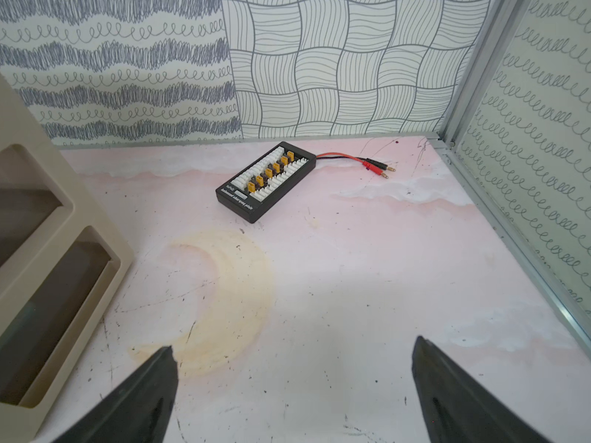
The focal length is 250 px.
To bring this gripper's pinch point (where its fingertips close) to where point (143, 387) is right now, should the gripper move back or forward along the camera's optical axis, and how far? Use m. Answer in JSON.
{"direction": "back", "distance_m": 0.021}

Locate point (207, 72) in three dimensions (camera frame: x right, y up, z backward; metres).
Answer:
(-0.139, 0.219, -0.384)

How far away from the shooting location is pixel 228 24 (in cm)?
34.4

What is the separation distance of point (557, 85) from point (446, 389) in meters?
0.407

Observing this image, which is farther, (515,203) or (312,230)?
(515,203)

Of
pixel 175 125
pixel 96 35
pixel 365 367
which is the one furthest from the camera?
pixel 175 125

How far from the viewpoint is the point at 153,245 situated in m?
0.290

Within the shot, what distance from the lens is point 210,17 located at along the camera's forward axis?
0.337m

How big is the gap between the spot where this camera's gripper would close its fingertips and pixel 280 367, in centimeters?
13.2

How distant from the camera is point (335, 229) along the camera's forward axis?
30.6 centimetres

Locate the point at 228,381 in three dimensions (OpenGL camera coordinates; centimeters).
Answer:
(-5.4, -12.1, -20.3)

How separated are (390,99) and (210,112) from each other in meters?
0.318

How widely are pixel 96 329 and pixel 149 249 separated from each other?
86 millimetres

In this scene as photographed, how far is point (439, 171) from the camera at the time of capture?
37.7 centimetres

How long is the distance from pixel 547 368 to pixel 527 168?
0.834 ft

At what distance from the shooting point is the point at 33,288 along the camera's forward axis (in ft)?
0.555

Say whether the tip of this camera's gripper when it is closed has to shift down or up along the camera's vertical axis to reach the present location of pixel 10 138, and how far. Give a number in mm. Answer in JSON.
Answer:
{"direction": "up", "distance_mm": 98}

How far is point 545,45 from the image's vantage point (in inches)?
12.36

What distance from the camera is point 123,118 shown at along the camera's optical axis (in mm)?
426

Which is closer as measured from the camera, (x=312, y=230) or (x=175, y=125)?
(x=312, y=230)

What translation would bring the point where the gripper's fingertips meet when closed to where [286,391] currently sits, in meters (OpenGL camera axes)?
(-0.007, -0.077, -0.103)

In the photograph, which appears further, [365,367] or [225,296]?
[225,296]

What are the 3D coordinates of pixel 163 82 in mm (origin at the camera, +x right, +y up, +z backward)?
(-211, 207, -390)

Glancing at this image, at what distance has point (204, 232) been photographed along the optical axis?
0.993 feet

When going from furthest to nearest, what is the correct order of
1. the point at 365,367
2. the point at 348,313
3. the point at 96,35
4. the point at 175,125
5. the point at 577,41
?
the point at 175,125 → the point at 96,35 → the point at 577,41 → the point at 348,313 → the point at 365,367

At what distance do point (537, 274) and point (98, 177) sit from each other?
0.575 m
